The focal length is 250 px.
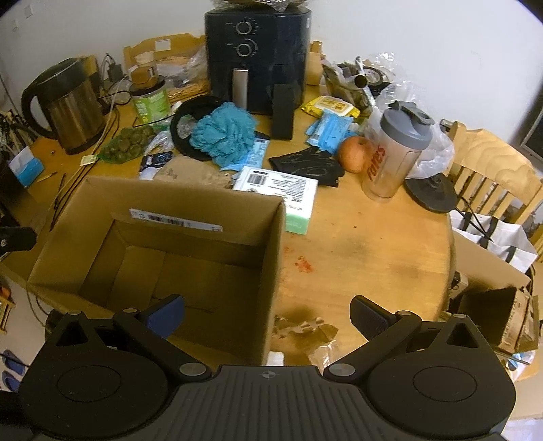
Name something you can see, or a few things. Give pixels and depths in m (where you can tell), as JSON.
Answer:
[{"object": "open cardboard box", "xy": [271, 271]}, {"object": "air fryer", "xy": [257, 54], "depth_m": 0.456}, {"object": "shaker bottle", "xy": [390, 156], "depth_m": 0.374}, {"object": "round wooden table", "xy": [373, 237], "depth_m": 0.424}, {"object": "blue mesh sponge", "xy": [223, 132]}]

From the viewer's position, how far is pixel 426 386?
4.4cm

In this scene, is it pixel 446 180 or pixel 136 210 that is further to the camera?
pixel 446 180

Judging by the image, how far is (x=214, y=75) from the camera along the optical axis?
53.1 centimetres

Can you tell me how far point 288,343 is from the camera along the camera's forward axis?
1.035 ft

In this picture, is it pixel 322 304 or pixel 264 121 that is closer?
pixel 322 304

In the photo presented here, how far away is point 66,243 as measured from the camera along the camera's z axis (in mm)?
238

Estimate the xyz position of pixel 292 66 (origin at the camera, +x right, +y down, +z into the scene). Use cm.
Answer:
(5.6, -39.1, 49.5)

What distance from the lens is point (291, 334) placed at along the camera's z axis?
0.315m

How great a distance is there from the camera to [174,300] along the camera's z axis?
11.4 cm

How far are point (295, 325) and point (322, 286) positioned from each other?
8.9 cm

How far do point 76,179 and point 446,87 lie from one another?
1.234 m

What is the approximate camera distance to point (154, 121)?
57.3 centimetres

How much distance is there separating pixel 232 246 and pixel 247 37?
0.447m

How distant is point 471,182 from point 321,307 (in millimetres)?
578

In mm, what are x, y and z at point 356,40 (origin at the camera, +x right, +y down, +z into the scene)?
(305, -669, 647)

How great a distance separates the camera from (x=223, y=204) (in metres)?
0.262

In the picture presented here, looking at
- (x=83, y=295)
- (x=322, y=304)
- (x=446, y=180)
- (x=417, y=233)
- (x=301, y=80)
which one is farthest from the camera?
(x=301, y=80)
